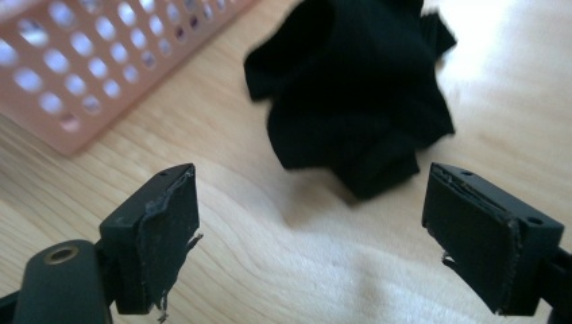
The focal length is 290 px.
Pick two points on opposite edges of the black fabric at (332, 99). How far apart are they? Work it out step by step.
True size ≈ 11.5 cm
Endpoints: (252, 99), (443, 99)
Size in pixels = 443 − 252 = 191 px
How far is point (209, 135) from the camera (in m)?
0.185
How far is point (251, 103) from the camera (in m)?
0.198
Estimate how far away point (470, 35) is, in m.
0.230
